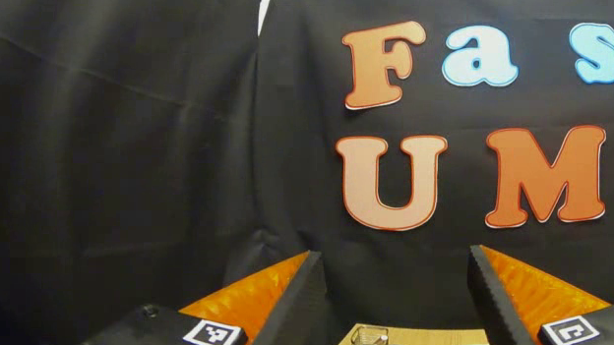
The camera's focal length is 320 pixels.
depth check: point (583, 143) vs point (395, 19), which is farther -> Point (395, 19)
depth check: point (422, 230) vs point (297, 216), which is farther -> Point (297, 216)
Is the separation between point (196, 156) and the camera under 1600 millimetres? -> Yes
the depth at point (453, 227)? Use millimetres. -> 766 millimetres
